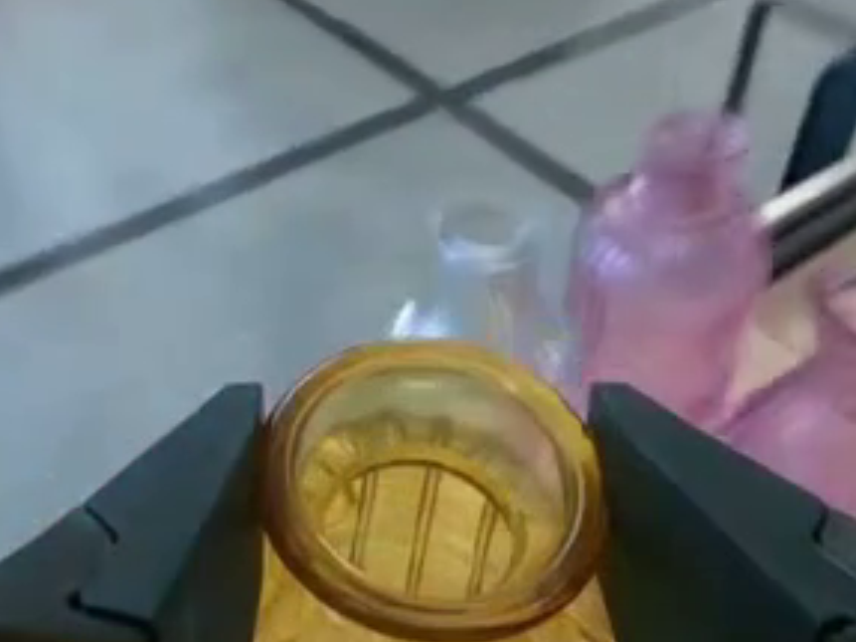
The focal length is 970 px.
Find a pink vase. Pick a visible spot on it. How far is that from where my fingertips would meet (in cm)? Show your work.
Where the fingertips would meet: at (438, 434), depth ~ 11.0 cm
Pink vase: at (672, 240), depth ~ 29.3 cm
Ahead = object depth - fingertip depth = 29.3 - 11.0 = 18.3 cm
Right of the fingertips ~ 8.8 cm
Down from the fingertips ~ -2.7 cm
Distance = sqrt(ahead**2 + right**2 + down**2) = sqrt(18.3**2 + 8.8**2 + (-2.7)**2) = 20.5 cm
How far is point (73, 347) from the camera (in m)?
1.715
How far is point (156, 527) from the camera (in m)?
0.071
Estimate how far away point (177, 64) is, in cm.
247.6
